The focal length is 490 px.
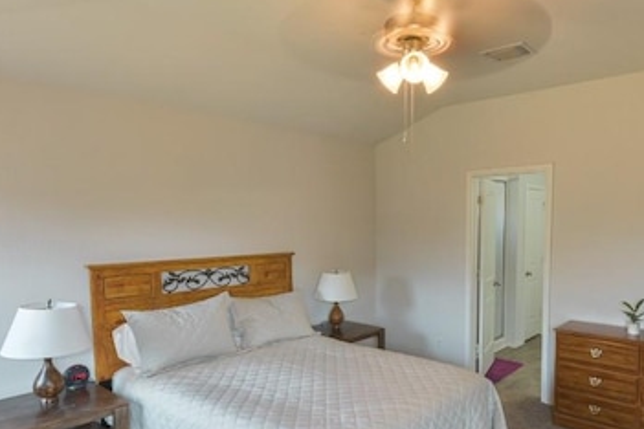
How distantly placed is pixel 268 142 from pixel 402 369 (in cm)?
225

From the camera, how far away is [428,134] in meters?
4.68

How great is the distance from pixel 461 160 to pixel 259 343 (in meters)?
2.41

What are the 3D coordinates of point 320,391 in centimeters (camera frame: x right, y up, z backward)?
(0, -96, -253)

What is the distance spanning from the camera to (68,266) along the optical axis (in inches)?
121

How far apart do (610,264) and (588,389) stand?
0.96 meters

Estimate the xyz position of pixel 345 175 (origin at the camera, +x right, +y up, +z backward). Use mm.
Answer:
(262, 367, -4847)

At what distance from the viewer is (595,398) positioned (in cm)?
311

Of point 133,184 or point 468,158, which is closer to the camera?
point 133,184

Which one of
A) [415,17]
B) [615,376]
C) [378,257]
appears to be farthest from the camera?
[378,257]

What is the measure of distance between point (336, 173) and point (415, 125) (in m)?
0.90

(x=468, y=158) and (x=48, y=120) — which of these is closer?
(x=48, y=120)

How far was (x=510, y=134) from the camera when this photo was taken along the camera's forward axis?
4.05 metres

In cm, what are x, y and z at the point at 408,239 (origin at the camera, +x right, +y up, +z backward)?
(90, -27, -486)

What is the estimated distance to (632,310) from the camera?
3.25m

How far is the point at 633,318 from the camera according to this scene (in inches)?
123

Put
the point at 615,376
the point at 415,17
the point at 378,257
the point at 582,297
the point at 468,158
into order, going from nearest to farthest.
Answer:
the point at 415,17
the point at 615,376
the point at 582,297
the point at 468,158
the point at 378,257

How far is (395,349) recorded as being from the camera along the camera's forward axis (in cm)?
492

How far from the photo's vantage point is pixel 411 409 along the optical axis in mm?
2226

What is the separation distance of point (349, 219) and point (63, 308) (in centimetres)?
283

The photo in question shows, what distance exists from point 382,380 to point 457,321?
2028mm

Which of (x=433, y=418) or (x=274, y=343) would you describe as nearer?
(x=433, y=418)

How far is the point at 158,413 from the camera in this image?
2.56 meters
